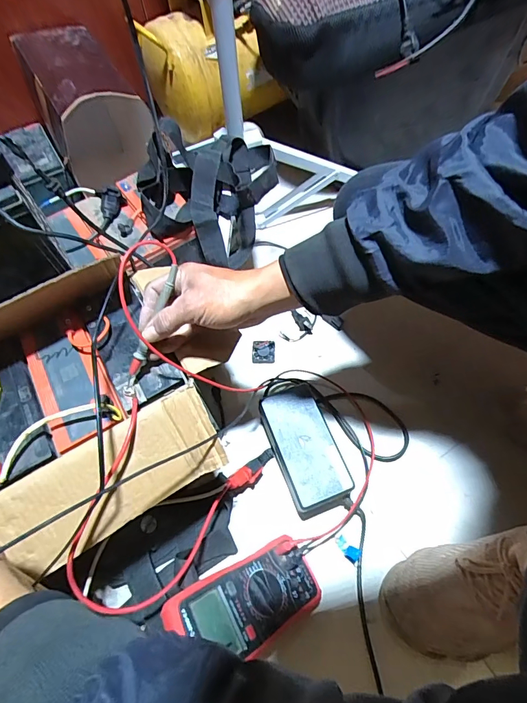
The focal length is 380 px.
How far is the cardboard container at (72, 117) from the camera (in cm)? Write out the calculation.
Endpoints: (48, 29), (123, 179)
True size ≈ 30.1 cm
Size in the image = √((123 − 48)² + (179 − 29)²) = 168 px
Distance = focal length × true size ÷ size in the image = 380 × 30.1 ÷ 168 = 68.1 cm
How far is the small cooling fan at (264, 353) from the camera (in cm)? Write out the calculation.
Endpoints: (251, 352), (275, 352)
True size ≈ 4.1 cm
Size in the image = 275 − 251 = 24 px
Distance = focal length × true size ÷ size in the image = 380 × 4.1 ÷ 24 = 64.9 cm
